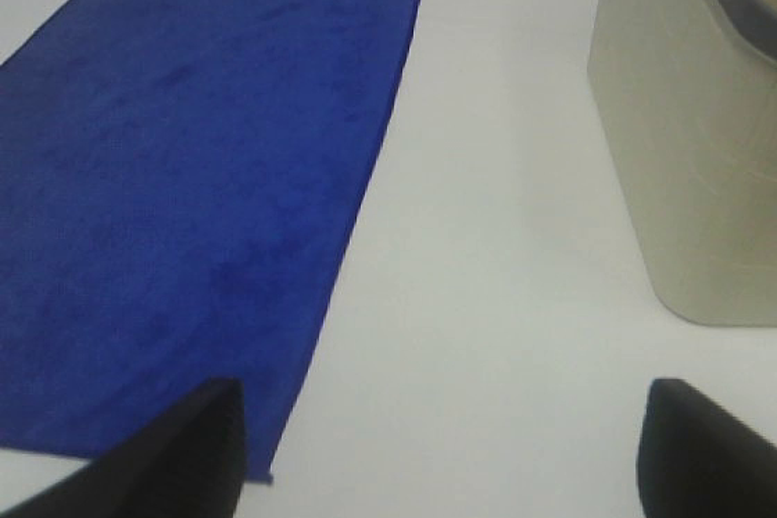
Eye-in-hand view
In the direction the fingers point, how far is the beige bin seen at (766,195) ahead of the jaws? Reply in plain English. Along where the gripper points, the separation between its tips and the beige bin is 0.130 m.
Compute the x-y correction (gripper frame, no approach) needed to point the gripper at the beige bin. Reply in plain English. The horizontal and vertical correction to target the beige bin is 0.115 m right and 0.003 m up.
